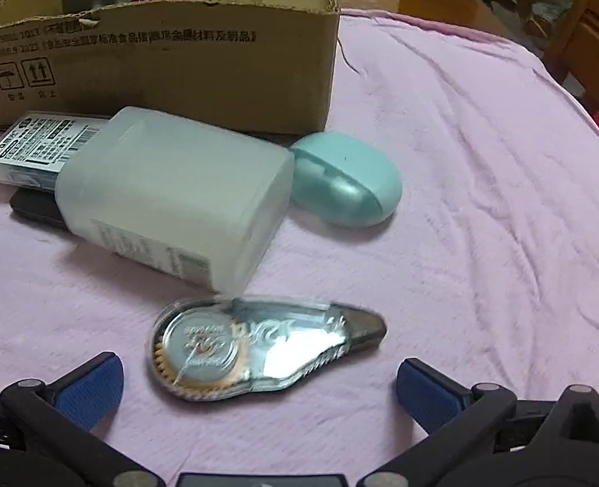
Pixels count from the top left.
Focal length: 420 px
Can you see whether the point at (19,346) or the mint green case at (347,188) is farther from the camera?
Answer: the mint green case at (347,188)
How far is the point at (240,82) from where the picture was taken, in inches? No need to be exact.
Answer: ~8 in
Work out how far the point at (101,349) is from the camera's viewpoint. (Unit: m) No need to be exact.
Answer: ~0.15 m
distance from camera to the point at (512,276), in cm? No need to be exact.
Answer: ~18 cm
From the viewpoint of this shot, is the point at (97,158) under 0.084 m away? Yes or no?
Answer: no
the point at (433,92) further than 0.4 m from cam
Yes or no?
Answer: no
